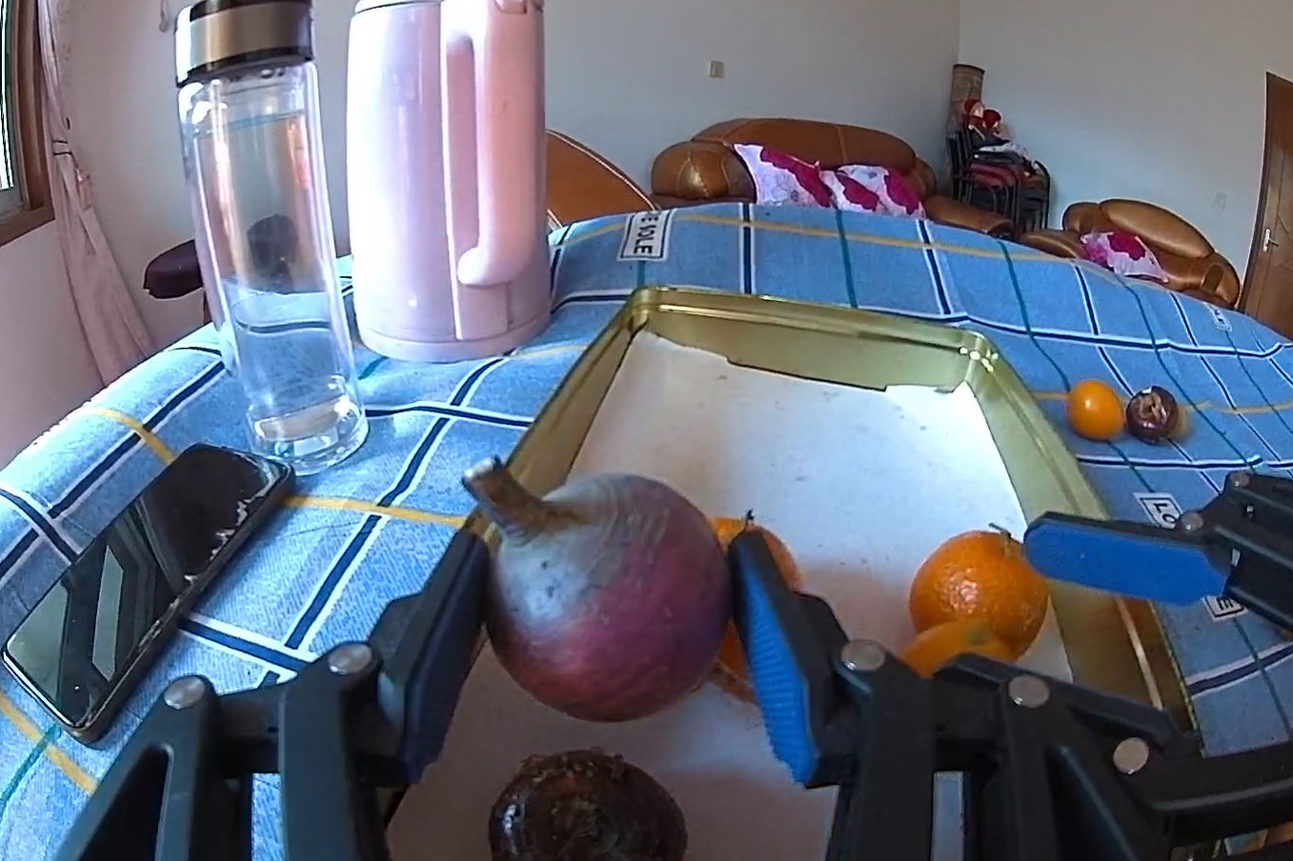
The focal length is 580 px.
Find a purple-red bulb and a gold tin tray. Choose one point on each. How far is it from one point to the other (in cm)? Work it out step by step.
Purple-red bulb: pixel (608, 604), depth: about 9.3 cm
Gold tin tray: pixel (815, 318), depth: about 29.4 cm
Gap in the image plane: about 13.4 cm
Depth gap = 29.4 - 9.3 = 20.1 cm
Distance = sqrt(gap in the image plane^2 + depth gap^2) = sqrt(13.4^2 + 20.1^2) = 24.2 cm
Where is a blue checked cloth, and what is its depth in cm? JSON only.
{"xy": [1053, 299], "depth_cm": 37.4}
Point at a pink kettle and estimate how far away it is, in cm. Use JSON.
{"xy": [446, 166], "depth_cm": 29.1}
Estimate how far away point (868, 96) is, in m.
3.127
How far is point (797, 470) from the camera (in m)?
0.240
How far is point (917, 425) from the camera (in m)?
0.269
